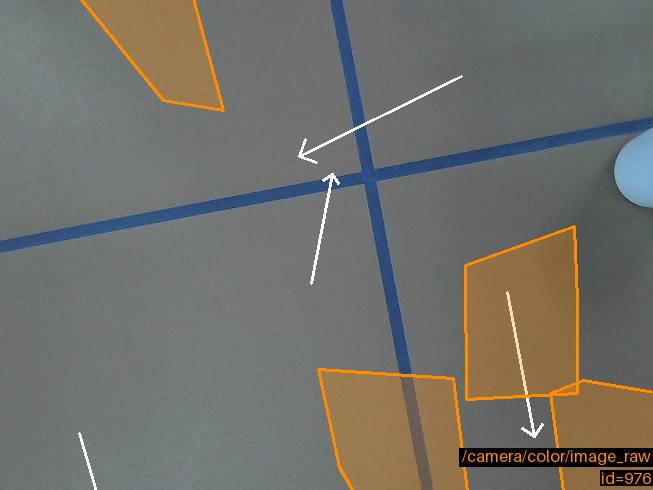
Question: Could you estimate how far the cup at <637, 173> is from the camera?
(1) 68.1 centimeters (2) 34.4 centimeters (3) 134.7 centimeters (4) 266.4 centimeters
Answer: 2

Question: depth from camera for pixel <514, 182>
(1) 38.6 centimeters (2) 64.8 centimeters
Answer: 1

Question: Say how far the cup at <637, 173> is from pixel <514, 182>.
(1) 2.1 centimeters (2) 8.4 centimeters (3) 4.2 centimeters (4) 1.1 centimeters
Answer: 2

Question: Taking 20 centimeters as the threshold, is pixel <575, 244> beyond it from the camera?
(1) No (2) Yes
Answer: 2

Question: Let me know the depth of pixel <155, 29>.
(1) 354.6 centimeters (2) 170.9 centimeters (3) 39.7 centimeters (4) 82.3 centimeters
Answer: 3

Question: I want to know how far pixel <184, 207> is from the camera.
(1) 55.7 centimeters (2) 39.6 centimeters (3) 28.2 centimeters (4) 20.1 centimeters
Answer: 2

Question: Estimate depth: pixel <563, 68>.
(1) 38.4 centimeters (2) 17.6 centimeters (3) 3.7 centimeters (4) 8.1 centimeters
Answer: 1

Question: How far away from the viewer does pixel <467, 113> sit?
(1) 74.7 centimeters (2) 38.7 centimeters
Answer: 2

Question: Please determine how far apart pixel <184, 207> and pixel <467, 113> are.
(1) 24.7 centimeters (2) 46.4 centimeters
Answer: 1

